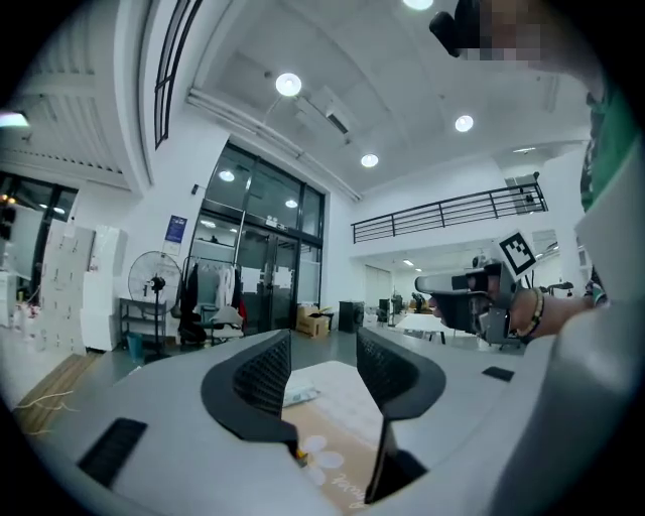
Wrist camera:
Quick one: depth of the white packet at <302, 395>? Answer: 52.3 cm or so.
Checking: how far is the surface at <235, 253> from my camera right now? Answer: Its depth is about 317.1 cm.
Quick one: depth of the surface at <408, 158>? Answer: The surface at <408, 158> sits about 471.1 cm away.
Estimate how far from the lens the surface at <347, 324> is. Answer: About 433.4 cm.
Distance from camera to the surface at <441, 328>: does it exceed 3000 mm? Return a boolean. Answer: False
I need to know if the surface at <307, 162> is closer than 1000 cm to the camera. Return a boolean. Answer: True
